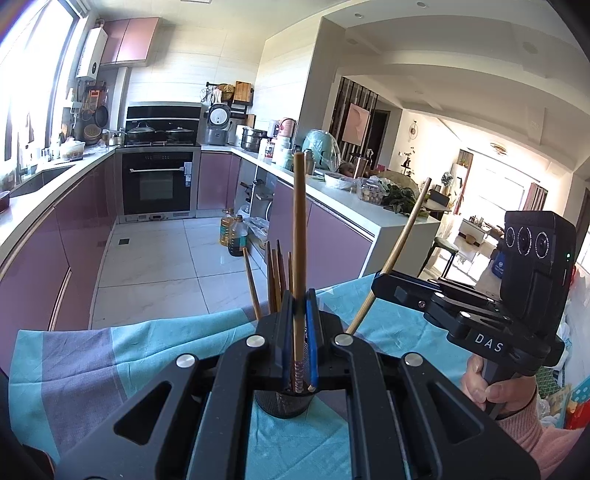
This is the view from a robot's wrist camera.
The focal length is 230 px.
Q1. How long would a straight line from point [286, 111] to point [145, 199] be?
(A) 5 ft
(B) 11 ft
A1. A

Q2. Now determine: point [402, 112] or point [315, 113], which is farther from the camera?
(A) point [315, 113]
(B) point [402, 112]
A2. B

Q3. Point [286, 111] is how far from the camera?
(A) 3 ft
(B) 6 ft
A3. B

